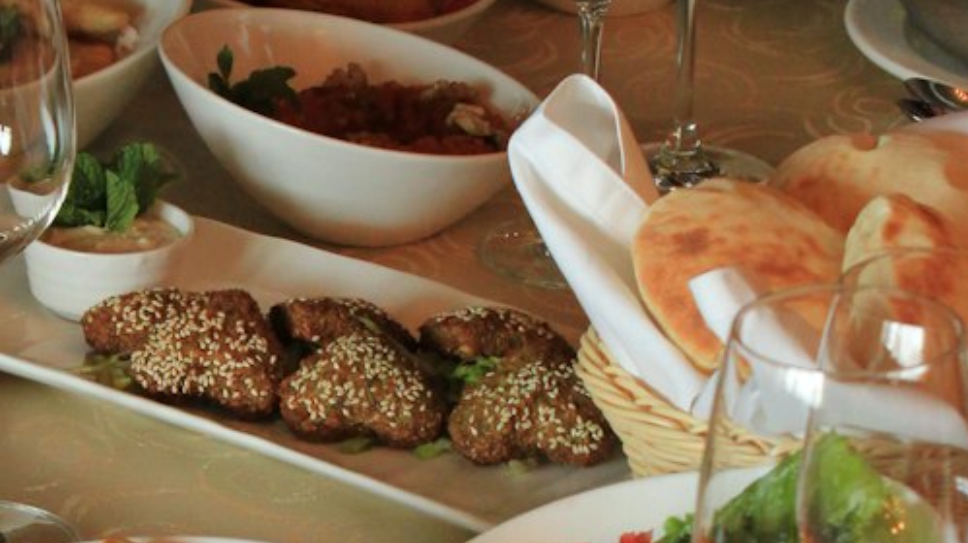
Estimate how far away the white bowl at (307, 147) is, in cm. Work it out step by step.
Edges: (160, 58), (508, 164)
True size ~ 22.3 cm
Size in the image = sqrt((508 - 160)**2 + (164 - 58)**2) = 364 px
Focal length ~ 3090 px
Depth = focal length * true size / size in the image = 3090 * 22.3 / 364 = 189.3 cm
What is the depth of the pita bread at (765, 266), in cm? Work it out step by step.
Edges: (661, 331), (817, 215)
True size ~ 9.8 cm
Size in the image = sqrt((817 - 661)**2 + (331 - 215)**2) = 194 px
Depth = focal length * true size / size in the image = 3090 * 9.8 / 194 = 156.1 cm
